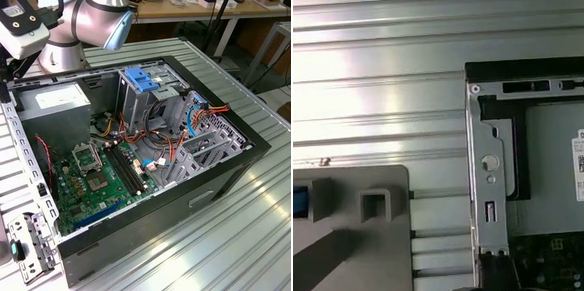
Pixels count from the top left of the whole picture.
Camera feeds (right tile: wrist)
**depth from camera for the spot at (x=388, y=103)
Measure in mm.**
381

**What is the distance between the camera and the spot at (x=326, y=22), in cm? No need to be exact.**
39

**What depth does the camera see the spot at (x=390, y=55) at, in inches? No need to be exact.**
15

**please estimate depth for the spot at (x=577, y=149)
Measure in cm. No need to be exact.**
21

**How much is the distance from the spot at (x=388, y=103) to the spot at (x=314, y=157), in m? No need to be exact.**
0.09

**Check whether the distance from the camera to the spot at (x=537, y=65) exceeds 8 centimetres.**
Yes.

